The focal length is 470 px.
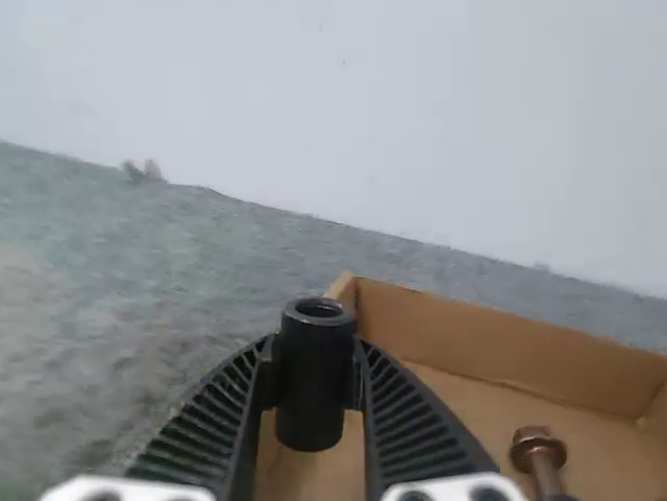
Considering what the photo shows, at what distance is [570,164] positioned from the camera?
0.321 metres

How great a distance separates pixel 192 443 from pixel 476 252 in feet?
1.047

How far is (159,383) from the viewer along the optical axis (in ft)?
0.712

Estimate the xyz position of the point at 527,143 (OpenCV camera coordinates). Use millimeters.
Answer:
(136, -70, 325)

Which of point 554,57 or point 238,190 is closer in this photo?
point 554,57

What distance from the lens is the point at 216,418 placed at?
9.0 cm

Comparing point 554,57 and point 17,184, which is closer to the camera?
point 554,57

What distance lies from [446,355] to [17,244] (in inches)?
11.52

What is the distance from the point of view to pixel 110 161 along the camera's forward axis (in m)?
0.456

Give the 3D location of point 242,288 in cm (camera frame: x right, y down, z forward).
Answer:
(-5.4, 2.6, 29.3)

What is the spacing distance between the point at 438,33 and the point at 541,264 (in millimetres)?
183

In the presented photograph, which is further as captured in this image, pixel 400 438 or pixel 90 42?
pixel 90 42

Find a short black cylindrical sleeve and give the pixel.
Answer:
[312,391]

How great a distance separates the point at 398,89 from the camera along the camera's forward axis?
13.33 inches

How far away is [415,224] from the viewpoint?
14.93 inches

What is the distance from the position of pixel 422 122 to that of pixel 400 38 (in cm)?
5.9

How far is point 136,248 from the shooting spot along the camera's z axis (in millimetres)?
330

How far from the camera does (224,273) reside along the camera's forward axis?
308 millimetres
